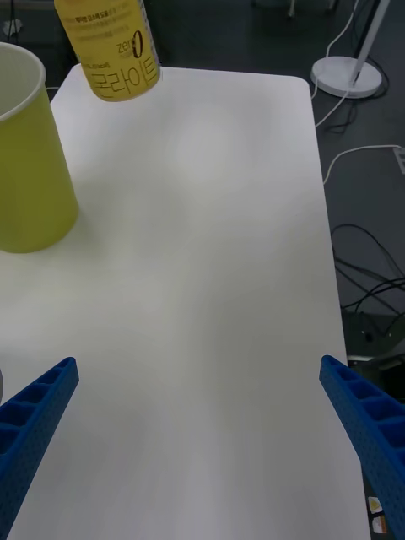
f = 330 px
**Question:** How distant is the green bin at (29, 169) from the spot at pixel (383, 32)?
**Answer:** 3.372 meters

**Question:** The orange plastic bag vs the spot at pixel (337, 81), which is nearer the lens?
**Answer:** No orange plastic bag in view, so I can't say.

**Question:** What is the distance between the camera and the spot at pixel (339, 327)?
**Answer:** 0.458 meters

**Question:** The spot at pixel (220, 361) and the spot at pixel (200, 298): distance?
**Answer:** 0.098 meters

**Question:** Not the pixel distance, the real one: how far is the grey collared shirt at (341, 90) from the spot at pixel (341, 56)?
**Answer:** The camera can't see the grey collared shirt from here.

